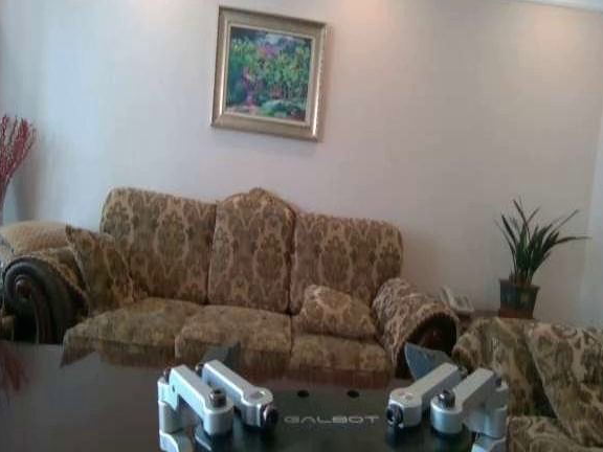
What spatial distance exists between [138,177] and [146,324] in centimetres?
115.2

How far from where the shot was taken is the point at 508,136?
2656 mm

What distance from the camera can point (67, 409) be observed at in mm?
891

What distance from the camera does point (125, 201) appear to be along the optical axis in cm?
224.1

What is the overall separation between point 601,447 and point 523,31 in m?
2.389

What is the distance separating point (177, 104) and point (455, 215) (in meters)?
2.219

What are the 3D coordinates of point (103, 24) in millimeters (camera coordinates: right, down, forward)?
(-1456, -1107, 2500)

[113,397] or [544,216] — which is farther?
[544,216]

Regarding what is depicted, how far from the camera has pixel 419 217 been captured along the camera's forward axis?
2631 mm

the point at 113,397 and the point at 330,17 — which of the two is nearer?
the point at 113,397

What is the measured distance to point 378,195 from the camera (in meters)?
2.614

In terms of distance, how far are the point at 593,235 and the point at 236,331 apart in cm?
287.0

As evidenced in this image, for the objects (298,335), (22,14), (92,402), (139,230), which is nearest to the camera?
(92,402)

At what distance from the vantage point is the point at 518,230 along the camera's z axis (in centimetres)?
267.5

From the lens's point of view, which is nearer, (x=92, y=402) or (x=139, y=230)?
(x=92, y=402)

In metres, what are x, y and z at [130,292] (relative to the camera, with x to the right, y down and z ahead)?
(-1.006, 0.293, 1.973)

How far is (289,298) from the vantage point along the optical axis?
7.378ft

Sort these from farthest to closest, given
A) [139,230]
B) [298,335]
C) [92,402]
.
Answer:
[139,230]
[298,335]
[92,402]

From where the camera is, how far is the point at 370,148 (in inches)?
102.50

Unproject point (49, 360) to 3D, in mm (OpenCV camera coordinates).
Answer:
(-861, 345, 1138)

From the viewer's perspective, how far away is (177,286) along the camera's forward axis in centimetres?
219.2

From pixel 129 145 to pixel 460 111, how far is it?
252.0cm

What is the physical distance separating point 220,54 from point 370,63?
111.6 cm
